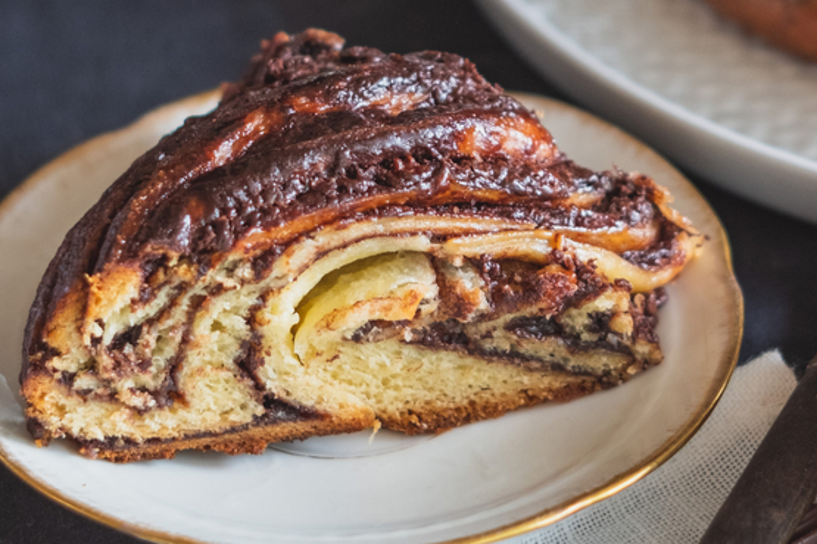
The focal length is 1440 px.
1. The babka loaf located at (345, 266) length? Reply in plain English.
Around 145 mm long.
